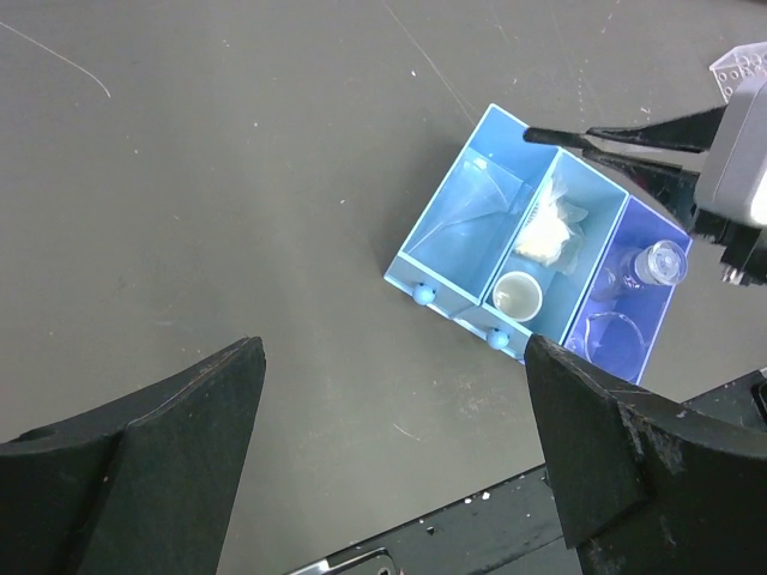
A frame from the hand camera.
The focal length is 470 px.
Determine the axial distance between the fingertips and the small whitish cup. Tell me briefly.
Answer:
Approx. 19.1 centimeters.
Going 30 centimeters along the direction the fingers point: short of the blue three-compartment tray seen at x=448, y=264 still? Write 1 for yes and 0 for no.
Answer:
0
Align with the blue three-compartment tray: left or right? Answer in a sentence.
Answer:
I'm going with right.
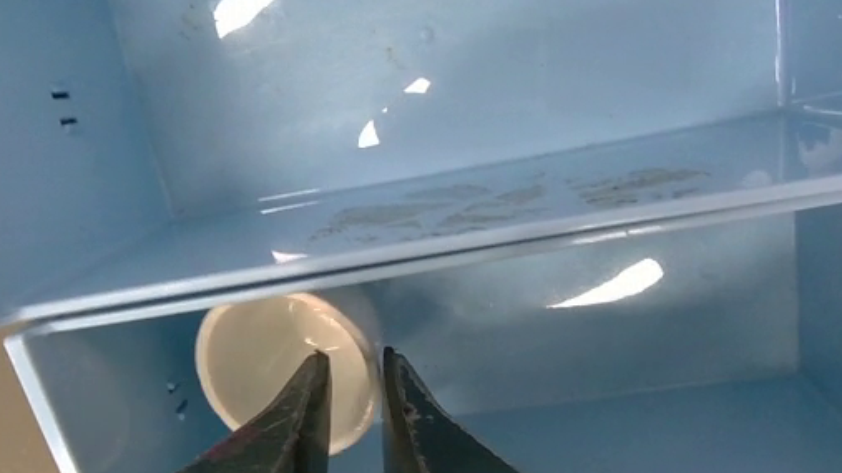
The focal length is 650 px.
Determine the axial distance between the fingertips and the small whitish cup. Tell me briefly.
Answer:
Approx. 0.7 centimeters.
Align with the small whitish cup: left or right? Answer in a sentence.
Answer:
I'm going with left.
